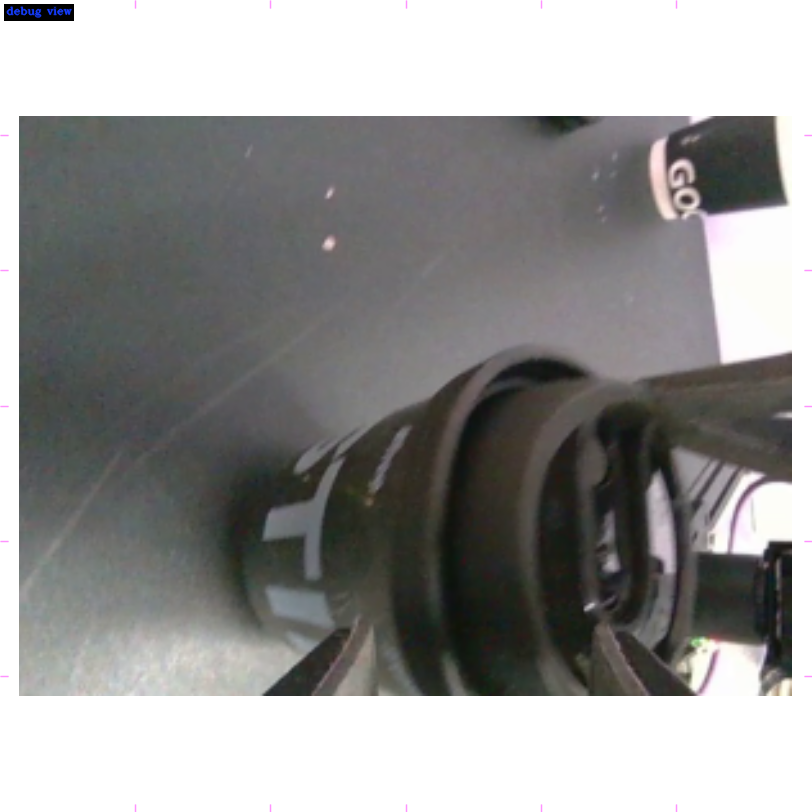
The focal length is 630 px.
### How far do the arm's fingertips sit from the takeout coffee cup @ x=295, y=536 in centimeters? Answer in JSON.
{"estimate_cm": 6.8}

